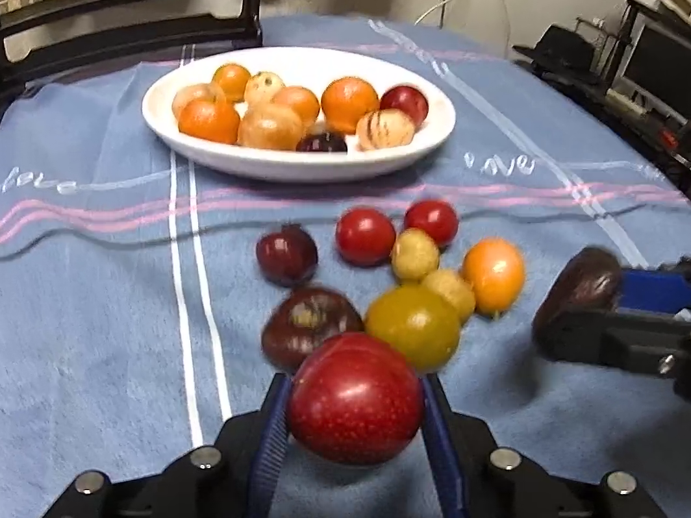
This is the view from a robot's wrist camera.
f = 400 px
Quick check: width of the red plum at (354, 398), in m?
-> 0.036 meters.
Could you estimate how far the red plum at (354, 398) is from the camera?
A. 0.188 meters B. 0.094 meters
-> B
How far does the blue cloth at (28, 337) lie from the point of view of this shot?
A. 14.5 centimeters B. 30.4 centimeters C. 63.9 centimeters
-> A
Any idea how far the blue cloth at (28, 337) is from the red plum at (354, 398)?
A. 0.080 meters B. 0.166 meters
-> B
